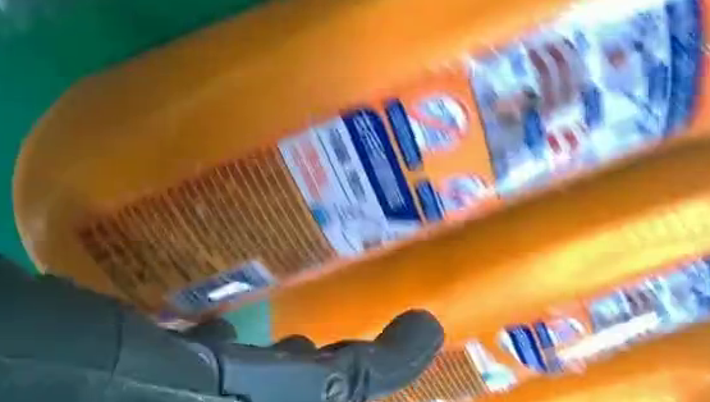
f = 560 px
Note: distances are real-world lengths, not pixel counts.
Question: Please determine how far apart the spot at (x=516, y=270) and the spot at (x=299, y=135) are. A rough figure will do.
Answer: 122 millimetres

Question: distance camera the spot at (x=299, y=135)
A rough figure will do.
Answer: 143 millimetres

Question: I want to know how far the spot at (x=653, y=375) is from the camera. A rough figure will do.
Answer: 319 millimetres

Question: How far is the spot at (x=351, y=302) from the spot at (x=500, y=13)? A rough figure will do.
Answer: 138 millimetres

